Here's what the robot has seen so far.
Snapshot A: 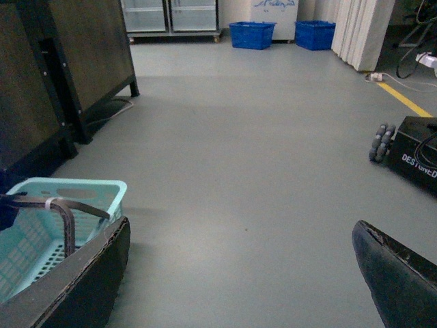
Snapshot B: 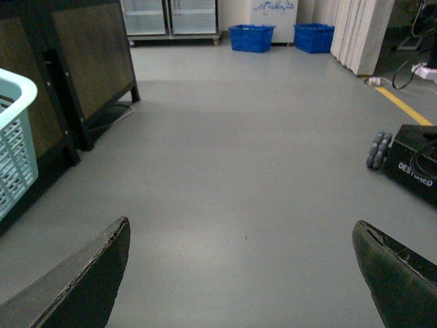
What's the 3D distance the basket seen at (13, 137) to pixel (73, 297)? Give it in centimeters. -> Around 42.3 centimetres
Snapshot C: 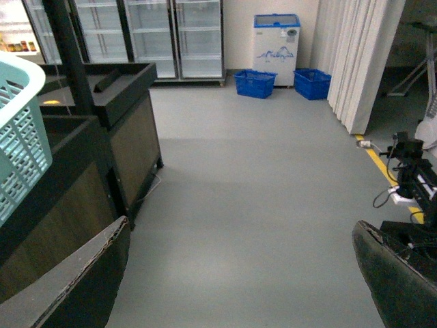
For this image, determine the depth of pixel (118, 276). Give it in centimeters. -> Around 8.9 centimetres
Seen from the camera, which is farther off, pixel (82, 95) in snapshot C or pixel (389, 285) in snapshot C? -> Pixel (82, 95) in snapshot C
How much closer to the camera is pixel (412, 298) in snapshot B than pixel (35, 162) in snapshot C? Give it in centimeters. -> 33.7 centimetres
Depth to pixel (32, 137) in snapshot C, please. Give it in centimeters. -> Around 38.6 centimetres
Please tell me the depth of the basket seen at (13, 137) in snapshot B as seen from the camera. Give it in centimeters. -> Around 39.1 centimetres
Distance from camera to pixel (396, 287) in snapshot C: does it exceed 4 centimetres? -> Yes
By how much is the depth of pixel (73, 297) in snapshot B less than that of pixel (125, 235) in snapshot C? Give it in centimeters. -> 2.7 centimetres
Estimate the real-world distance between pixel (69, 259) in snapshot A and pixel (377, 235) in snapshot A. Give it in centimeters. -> Around 9.4 centimetres
